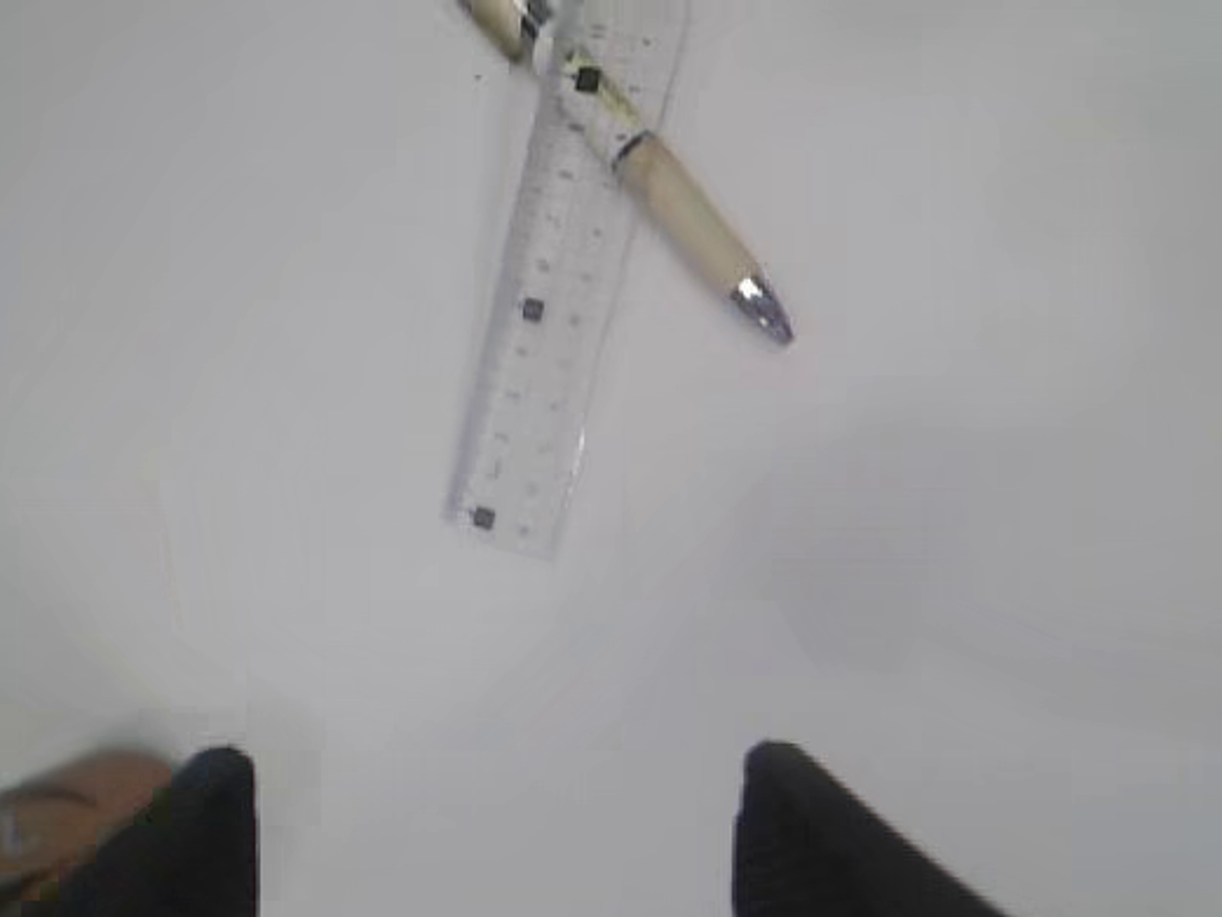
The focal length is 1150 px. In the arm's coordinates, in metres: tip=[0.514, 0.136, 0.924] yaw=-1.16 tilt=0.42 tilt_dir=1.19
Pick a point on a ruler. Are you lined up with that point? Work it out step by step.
Ruler: pixel (573, 223)
Spot straight below the gripper: (682, 617)
Offset right in the image ≈ -0.026 m
Offset up in the image ≈ 0.090 m
Image right, in the arm's axes = (cos(yaw), sin(yaw)) = (cos(-1.16), sin(-1.16)) = (0.399, -0.917)
Image up, in the arm's axes = (-sin(yaw), cos(yaw)) = (0.917, 0.399)
Move = offset right × image right + offset up × image up = -0.026 × (0.399, -0.917) + 0.090 × (0.917, 0.399) = (0.072, 0.060) m
Target = tip + move = (0.514, 0.136) + (0.072, 0.060) = (0.586, 0.196) m
Distance to move = √(0.072² + 0.060²) = 0.094 m
Lined up (within 0.02 m)? 0.094 ≥ 0.02, so no
